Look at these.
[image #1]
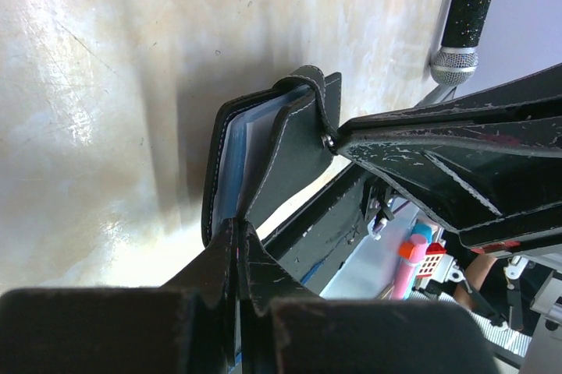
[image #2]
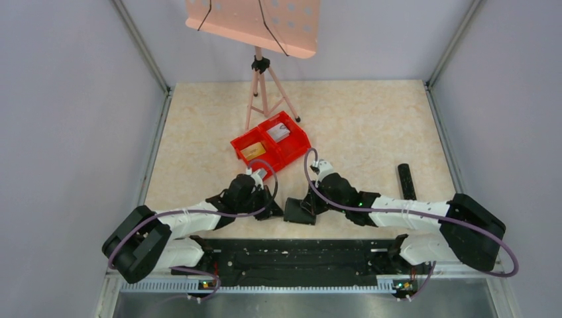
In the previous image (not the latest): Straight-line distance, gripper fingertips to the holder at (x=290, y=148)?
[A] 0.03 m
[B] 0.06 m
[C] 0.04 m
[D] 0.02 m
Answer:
C
